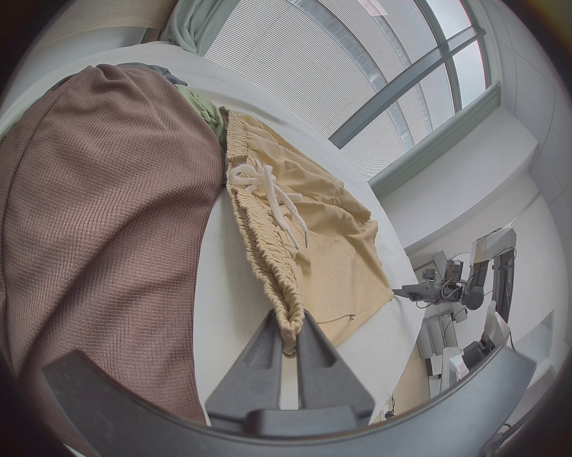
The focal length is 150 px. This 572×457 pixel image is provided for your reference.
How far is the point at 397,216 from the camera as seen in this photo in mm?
1759

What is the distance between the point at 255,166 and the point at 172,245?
0.115 m

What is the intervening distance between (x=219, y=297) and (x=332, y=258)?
0.178m

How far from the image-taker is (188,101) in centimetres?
15.0

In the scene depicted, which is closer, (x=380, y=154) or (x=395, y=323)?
(x=395, y=323)

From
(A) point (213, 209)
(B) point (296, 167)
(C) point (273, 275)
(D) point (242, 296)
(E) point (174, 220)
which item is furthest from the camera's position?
(B) point (296, 167)

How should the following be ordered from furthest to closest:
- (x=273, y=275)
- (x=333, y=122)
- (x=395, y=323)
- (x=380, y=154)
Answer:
(x=380, y=154)
(x=333, y=122)
(x=395, y=323)
(x=273, y=275)

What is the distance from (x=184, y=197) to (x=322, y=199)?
22.1 centimetres

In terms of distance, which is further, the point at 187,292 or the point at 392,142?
the point at 392,142

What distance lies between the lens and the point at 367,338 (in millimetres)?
214

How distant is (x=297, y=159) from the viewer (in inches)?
11.72

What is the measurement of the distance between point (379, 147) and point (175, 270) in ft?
6.209

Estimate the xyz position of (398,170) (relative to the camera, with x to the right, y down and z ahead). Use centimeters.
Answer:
(135.7, -70.7, 152.2)

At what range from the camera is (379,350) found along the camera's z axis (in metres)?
0.218

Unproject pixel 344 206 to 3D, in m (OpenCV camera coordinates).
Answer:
(0.134, -0.051, 0.331)

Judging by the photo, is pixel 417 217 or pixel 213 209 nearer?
pixel 213 209

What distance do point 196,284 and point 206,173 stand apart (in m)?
0.105

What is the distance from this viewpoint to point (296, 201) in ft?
0.700

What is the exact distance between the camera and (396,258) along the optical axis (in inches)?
24.12

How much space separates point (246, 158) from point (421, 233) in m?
2.187

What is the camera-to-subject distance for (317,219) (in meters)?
0.247

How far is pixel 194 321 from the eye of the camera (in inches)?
3.83

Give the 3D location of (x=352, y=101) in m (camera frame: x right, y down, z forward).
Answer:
(0.589, -1.105, 1.032)
